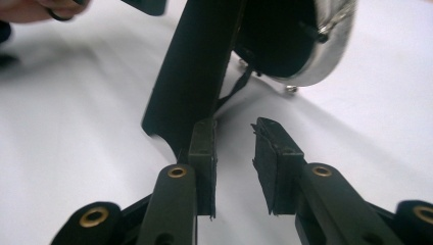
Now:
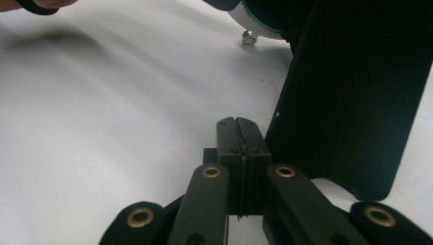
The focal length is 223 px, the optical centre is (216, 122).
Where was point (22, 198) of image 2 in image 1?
[78, 157]
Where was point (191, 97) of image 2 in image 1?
hidden
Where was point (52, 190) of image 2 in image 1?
[93, 155]
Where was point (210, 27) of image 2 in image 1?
hidden
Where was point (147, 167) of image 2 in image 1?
[150, 149]
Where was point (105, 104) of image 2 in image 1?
[133, 106]
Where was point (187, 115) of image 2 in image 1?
hidden
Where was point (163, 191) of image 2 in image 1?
[157, 165]
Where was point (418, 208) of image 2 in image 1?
hidden
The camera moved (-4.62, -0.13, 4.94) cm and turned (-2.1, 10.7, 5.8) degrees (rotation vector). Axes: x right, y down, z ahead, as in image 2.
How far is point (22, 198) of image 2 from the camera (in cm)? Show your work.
Match in image 1: (78, 157)
Lens distortion: small
Without the rotation = (78, 157) rotated by (2.1, -10.7, -5.8) degrees = (18, 171)
Shift in y = 171 - 198 = -27 px
Pixels from centre = 171 - 122 = 49 px
Depth = (focal length * move down - pixels from centre * move ahead) / shift = (223 * (-0.13) - 49 * 4.94) / (-27) = (-28.99 - 242.06) / (-27) = -271.05 / (-27) = 10.0 cm
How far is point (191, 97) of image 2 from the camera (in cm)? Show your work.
Match in image 1: hidden, so can't triangulate
Estimated depth ~ 14.5 cm
